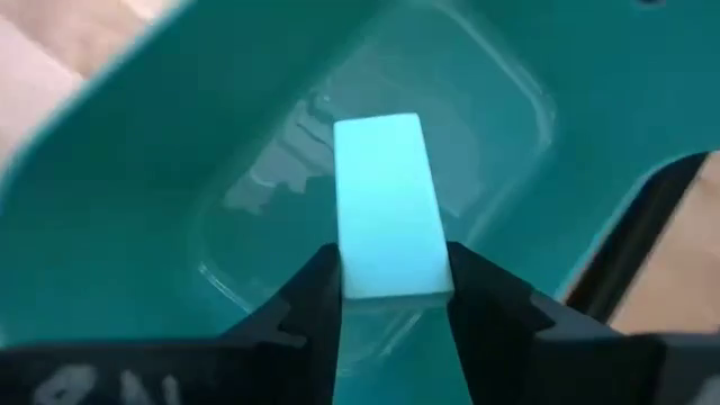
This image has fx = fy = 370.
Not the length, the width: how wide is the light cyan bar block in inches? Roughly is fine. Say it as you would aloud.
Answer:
one inch
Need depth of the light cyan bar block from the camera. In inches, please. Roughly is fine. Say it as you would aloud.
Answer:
four inches
